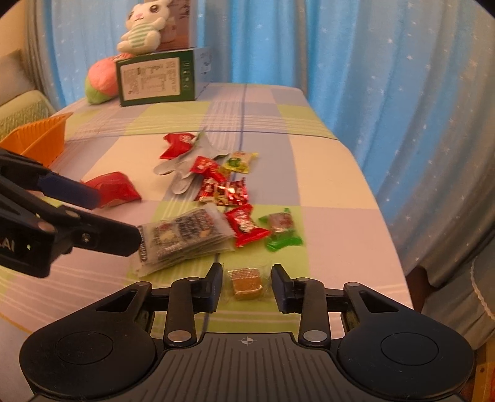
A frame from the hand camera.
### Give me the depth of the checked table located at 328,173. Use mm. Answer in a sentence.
From where the picture was taken, the checked table located at 328,173 is about 288 mm away.

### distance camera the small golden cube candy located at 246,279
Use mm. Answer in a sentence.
Along the camera's viewing axis, the small golden cube candy located at 246,279 is 161 mm out.

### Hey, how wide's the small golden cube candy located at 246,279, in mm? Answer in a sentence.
From the image, the width of the small golden cube candy located at 246,279 is estimated at 21 mm.

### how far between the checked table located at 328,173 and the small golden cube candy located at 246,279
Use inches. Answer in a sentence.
The Euclidean distance from the checked table located at 328,173 to the small golden cube candy located at 246,279 measures 7.6 in.

